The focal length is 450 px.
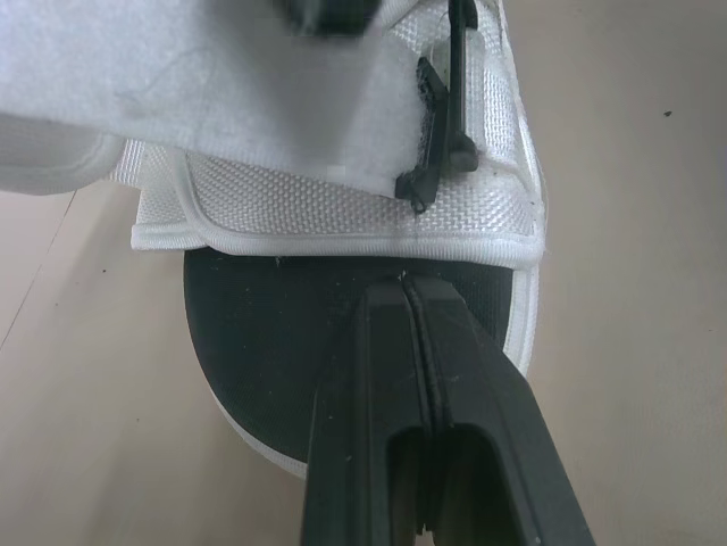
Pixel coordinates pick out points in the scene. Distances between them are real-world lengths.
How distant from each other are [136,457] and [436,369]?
0.505ft

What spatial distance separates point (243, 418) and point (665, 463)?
10.4cm

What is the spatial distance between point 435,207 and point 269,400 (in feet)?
0.197

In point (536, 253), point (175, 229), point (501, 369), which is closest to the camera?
point (501, 369)

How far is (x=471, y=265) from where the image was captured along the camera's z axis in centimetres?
9.5

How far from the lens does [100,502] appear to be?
6.50 inches

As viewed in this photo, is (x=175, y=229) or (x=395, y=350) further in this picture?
(x=175, y=229)

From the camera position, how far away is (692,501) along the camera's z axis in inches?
4.03

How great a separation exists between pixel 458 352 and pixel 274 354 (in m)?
0.058

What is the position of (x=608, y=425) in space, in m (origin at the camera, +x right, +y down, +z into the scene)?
(0.064, 0.040, 0.116)

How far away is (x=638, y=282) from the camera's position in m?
0.130

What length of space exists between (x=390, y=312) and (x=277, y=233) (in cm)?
4.2

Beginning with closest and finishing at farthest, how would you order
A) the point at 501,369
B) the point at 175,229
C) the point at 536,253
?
1. the point at 501,369
2. the point at 536,253
3. the point at 175,229

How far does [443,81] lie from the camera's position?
0.092 m

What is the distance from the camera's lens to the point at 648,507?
10.5 cm

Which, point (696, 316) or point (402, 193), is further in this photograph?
point (696, 316)

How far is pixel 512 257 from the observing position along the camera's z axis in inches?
3.57

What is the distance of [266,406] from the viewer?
10.7 centimetres

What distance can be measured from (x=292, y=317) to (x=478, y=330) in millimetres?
53

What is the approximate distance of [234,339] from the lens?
0.116 metres

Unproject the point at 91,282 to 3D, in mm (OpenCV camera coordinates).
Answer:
(-148, 5, 239)

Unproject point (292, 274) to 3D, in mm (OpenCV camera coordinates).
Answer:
(-18, 0, 110)

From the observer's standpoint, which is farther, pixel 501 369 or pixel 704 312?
pixel 704 312
